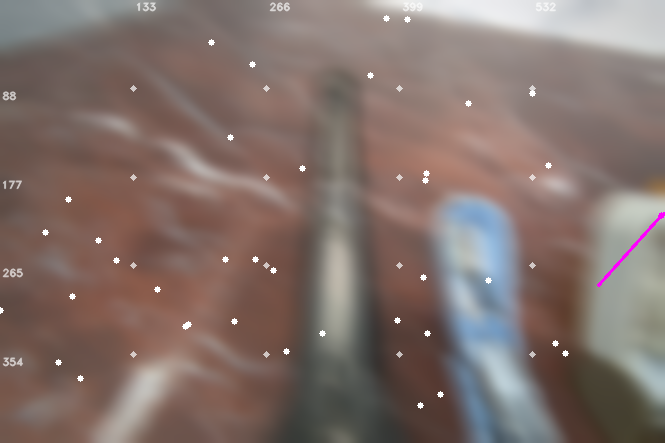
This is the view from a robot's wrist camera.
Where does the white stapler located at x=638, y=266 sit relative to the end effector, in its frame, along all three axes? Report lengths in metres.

right by 0.097, up by 0.036 and forward by 0.011

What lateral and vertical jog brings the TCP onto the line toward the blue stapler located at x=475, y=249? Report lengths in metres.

right by 0.062 and up by 0.024

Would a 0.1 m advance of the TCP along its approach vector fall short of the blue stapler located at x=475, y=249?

No

